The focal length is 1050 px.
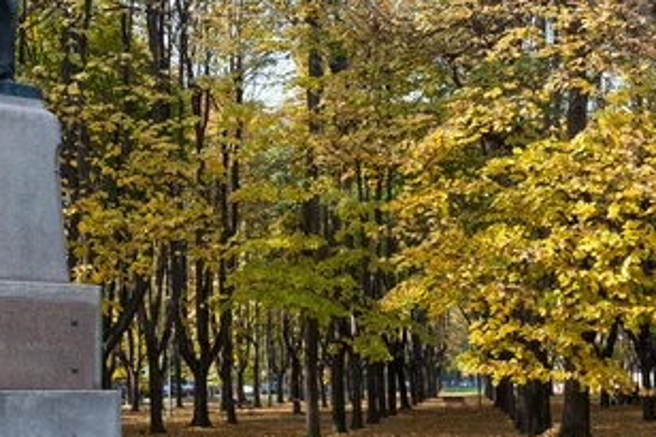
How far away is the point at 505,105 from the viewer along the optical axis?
16.7 m

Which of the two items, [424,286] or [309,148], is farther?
[309,148]

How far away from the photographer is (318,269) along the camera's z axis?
23.8m

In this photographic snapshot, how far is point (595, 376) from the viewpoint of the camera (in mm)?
16271

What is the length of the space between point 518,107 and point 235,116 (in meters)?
7.52

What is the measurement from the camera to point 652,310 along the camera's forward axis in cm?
1543

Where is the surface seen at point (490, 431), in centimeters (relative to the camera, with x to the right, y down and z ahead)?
(428, 565, 2878)

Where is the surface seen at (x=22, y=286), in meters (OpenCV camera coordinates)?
(-2.69, 0.60, 9.05)

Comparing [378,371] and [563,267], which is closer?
[563,267]

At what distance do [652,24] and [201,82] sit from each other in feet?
33.9

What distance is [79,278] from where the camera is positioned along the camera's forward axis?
64.7 feet

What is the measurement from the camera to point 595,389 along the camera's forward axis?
16.6 m

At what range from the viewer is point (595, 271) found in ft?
50.1

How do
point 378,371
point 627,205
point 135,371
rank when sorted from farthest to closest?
point 135,371 → point 378,371 → point 627,205

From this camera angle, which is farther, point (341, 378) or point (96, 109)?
point (341, 378)

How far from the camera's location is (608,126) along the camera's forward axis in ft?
51.2

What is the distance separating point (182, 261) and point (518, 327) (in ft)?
48.4

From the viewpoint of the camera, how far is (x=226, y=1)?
26.8 metres

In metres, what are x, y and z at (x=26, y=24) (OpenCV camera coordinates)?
(-7.32, -4.72, 24.93)

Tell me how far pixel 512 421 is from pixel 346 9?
57.1 ft

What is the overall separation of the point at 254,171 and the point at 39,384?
25084 millimetres

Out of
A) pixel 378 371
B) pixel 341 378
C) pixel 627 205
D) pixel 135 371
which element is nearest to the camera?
pixel 627 205

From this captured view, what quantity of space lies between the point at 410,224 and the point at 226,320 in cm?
1485
